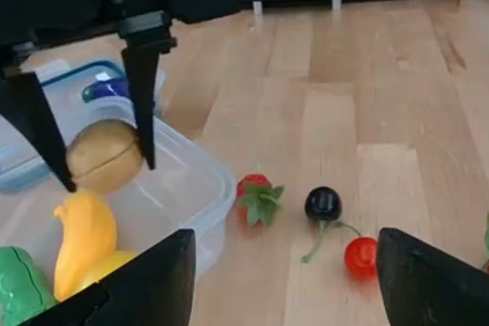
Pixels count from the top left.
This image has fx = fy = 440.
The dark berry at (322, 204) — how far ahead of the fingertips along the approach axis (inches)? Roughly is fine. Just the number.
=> 7
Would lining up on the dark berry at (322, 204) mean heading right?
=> Yes.
